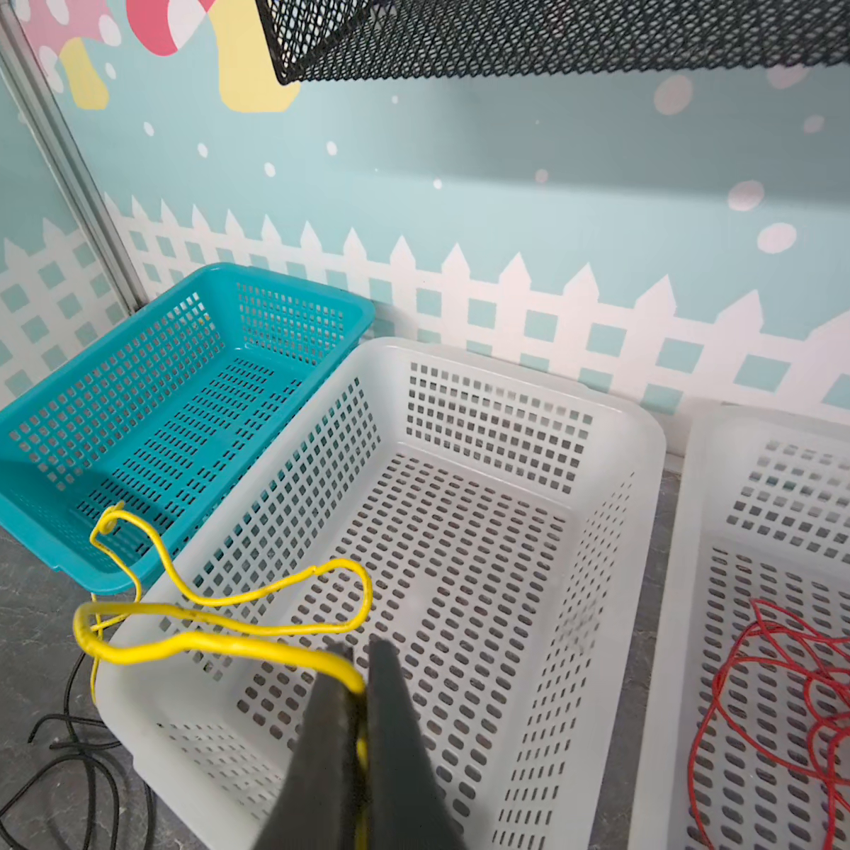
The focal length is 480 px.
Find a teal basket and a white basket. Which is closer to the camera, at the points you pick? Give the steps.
Teal basket: pixel (149, 423), depth ≈ 56.7 cm
White basket: pixel (451, 467), depth ≈ 46.8 cm
Comparison: 46.8 < 56.7
Closer to the camera: white basket
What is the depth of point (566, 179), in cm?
38.3
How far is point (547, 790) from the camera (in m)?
0.23
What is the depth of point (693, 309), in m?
0.39
